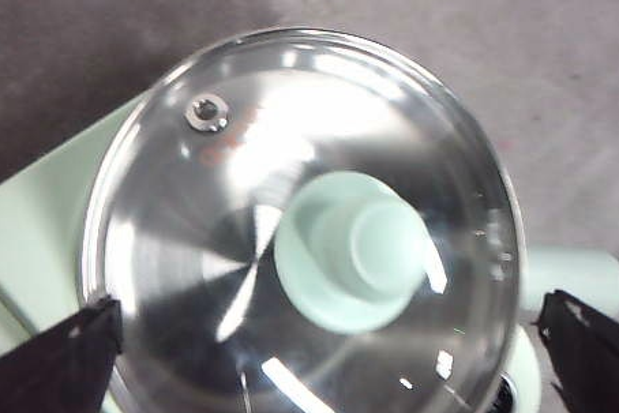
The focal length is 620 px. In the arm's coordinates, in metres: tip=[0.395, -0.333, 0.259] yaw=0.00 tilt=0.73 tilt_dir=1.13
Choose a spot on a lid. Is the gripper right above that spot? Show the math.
Lid: at (303, 259)
Spot straight below the gripper: (249, 326)
Error right in the image ≈ 0.011 m
Error up in the image ≈ 0.018 m
Image right, in the arm's axes = (cos(yaw), sin(yaw)) = (cos(0.00), sin(0.00)) = (1.000, 0.000)
Image up, in the arm's axes = (-sin(yaw), cos(yaw)) = (0.000, 1.000)
Move = error right * image right + error up * image up = 0.011 * (1.000, 0.000) + 0.018 * (0.000, 1.000) = (0.011, 0.018) m
Goal = tip + move = (0.395, -0.333) + (0.011, 0.018) = (0.406, -0.315) m
Length of the move = sqrt(0.011^2 + 0.018^2) = 0.021 m
Lined up (within 0.02 m)? 0.021 >= 0.02, so no
